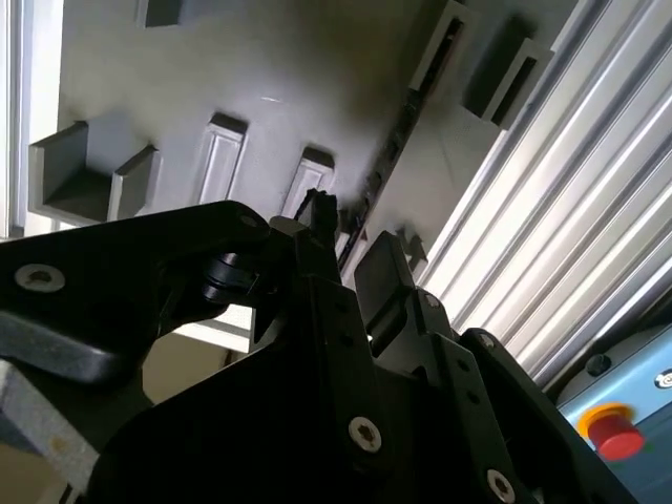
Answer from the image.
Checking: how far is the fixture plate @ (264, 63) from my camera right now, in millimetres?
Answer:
around 190 millimetres
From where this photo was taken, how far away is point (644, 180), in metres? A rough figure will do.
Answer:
around 0.23 metres
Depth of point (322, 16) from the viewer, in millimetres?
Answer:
around 181 millimetres
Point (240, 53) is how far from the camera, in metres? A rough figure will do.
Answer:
around 0.19 metres
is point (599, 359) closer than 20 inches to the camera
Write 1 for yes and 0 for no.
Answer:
1
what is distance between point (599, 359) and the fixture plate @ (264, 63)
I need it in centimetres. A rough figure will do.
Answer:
around 28 centimetres
